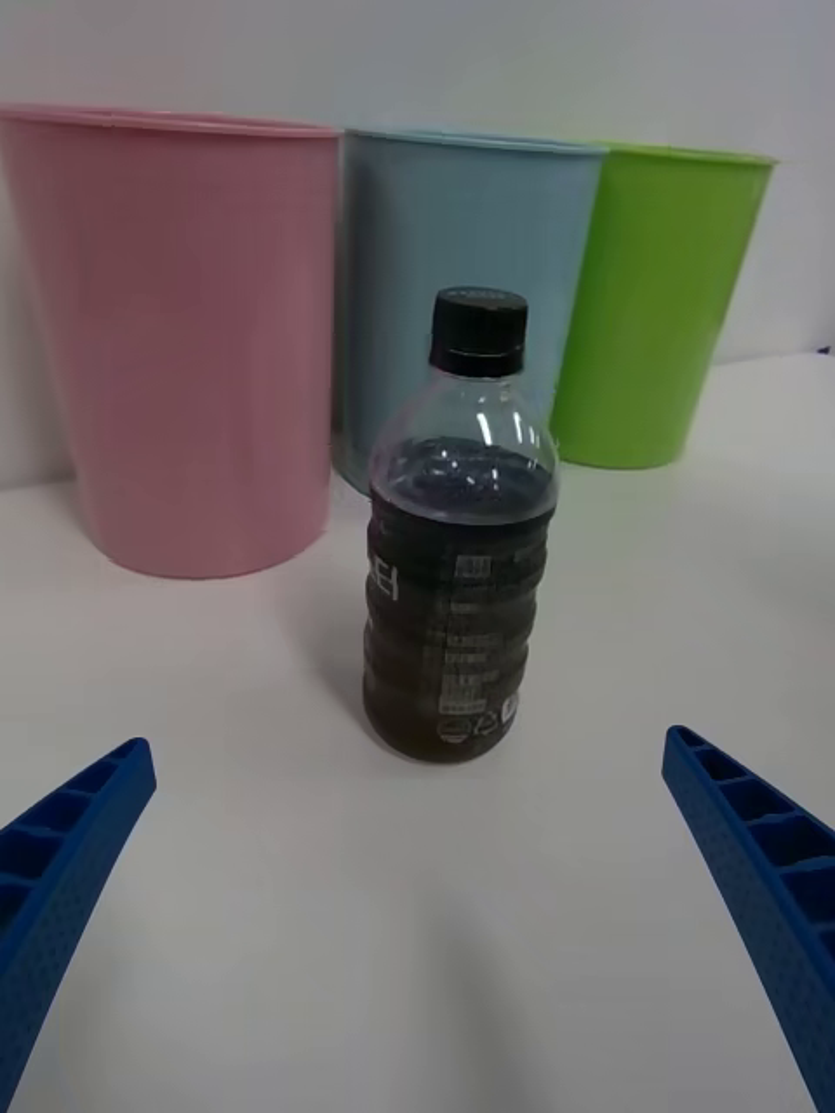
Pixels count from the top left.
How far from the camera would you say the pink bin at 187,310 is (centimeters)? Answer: ~30.3 centimeters
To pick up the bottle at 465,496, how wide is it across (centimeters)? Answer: ~6.2 centimeters
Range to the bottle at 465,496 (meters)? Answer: ~0.223 meters
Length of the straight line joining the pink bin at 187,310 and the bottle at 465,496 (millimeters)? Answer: ~169 millimeters
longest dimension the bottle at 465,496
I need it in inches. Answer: ~7.1 inches
